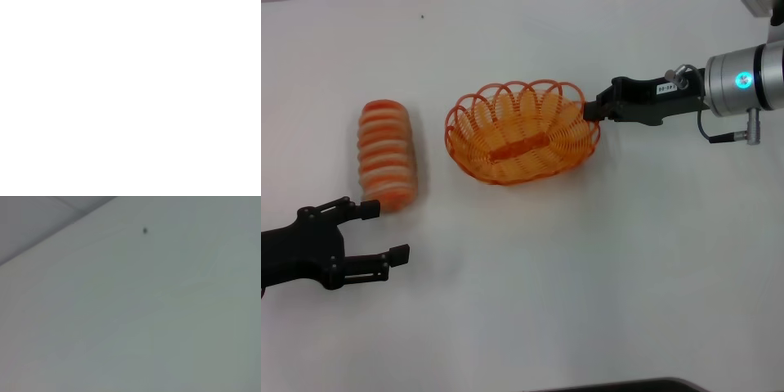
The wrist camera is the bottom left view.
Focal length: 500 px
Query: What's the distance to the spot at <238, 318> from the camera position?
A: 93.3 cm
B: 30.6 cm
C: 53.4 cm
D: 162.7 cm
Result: B
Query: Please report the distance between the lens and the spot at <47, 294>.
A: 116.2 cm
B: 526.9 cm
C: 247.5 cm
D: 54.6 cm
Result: D
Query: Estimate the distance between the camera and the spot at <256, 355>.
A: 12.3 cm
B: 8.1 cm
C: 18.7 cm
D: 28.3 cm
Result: D
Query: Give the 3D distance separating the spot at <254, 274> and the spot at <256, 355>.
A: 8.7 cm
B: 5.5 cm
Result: B
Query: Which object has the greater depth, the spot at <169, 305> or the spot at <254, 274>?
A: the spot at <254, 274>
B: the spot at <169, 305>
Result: B
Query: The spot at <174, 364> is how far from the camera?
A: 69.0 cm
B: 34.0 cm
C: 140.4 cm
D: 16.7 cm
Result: B
